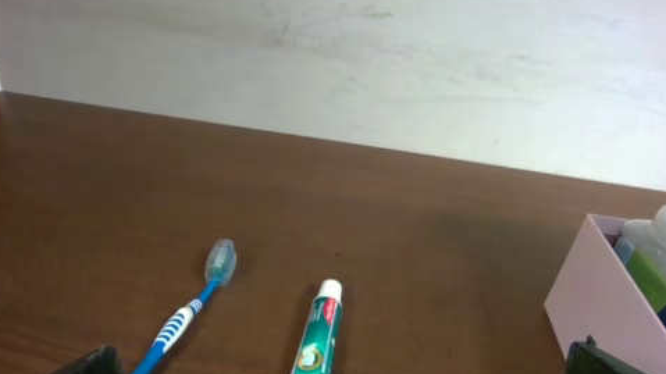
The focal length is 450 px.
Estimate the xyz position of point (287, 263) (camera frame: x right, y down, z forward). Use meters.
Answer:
(-0.039, 0.066, 0.386)

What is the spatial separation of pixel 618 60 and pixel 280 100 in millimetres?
423

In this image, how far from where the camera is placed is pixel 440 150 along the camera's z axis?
0.620 metres

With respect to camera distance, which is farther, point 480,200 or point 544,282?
point 480,200

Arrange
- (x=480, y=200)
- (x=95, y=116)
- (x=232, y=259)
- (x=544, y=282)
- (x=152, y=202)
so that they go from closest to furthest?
(x=232, y=259) → (x=544, y=282) → (x=152, y=202) → (x=480, y=200) → (x=95, y=116)

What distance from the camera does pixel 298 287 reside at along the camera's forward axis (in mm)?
362

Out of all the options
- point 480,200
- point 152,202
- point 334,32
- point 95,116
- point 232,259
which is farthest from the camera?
point 95,116

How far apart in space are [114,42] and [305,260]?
1.397 ft

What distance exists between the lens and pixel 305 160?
0.568 metres

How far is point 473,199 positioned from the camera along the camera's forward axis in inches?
20.66

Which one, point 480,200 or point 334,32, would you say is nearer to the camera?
point 480,200

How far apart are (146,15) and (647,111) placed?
0.644 meters

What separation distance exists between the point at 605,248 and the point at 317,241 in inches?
9.22

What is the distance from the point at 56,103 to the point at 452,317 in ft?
1.985

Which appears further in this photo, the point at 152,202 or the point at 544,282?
the point at 152,202

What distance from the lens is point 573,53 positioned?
0.538 metres

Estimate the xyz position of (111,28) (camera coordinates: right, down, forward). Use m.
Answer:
(-0.286, -0.205, 0.602)

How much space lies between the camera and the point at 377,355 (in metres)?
0.307

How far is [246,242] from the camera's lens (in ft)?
1.334

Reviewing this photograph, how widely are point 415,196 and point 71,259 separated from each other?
34.3cm

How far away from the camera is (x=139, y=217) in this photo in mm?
425

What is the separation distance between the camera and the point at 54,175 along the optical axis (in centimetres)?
47.5

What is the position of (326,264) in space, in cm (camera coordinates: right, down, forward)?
(-0.6, 6.8, 39.0)
